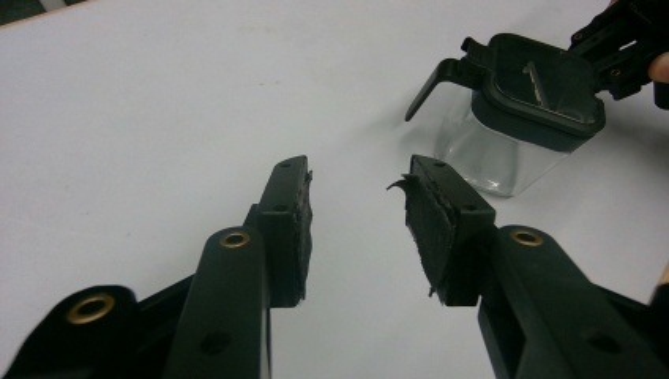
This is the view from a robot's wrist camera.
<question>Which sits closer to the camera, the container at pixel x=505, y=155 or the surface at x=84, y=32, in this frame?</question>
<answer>The container at pixel x=505, y=155 is nearer the lens.</answer>
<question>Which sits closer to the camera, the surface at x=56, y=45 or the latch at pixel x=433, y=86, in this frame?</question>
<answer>The latch at pixel x=433, y=86 is nearer the lens.</answer>
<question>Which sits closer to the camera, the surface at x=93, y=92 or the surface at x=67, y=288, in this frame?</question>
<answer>The surface at x=67, y=288 is nearer the lens.</answer>
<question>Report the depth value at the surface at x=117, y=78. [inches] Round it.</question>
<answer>Looks like 11 inches.</answer>
